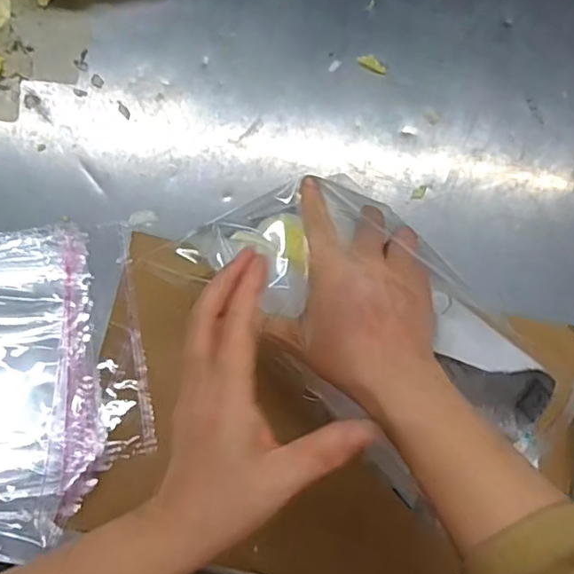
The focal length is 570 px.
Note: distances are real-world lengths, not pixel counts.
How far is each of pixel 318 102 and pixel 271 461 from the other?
1.326ft

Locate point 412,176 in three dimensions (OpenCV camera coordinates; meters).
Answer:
(0.117, -0.109, 0.571)

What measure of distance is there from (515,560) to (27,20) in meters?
0.615

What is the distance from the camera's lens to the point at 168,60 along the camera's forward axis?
0.565m

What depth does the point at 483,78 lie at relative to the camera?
597 millimetres

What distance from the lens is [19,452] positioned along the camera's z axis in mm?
476

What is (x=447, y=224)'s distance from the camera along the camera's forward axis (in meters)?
0.568

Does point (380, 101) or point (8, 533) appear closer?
point (8, 533)

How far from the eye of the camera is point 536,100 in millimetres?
598

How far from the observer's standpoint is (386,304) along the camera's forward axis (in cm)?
34.4

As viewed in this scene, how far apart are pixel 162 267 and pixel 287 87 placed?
224 millimetres

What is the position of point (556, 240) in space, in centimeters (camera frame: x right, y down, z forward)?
(25.2, -4.5, 57.7)

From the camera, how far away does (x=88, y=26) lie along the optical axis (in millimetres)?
565

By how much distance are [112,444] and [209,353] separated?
246mm

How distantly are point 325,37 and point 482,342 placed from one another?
374 mm

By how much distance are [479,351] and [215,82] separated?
14.68 inches

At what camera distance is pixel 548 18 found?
0.622m

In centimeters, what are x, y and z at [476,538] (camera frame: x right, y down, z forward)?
(8.9, 12.1, 28.8)

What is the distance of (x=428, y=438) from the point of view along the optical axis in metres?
0.306

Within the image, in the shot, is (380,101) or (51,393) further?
(380,101)
